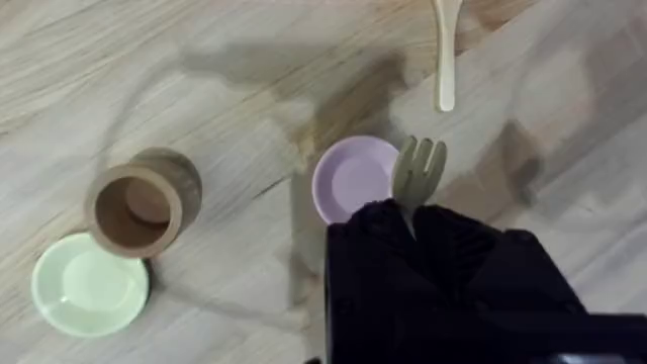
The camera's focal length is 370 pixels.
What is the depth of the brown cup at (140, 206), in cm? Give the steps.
True size ≈ 8.0 cm
Opposite edges: (92, 233), (198, 176)
Size in the image = √((198 - 92)² + (233 - 176)²) = 120 px
Depth = focal length · true size / size in the image = 370 · 8.0 / 120 = 24.7 cm
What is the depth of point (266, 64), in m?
0.28
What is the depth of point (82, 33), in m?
0.26
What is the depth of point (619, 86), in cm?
31.9
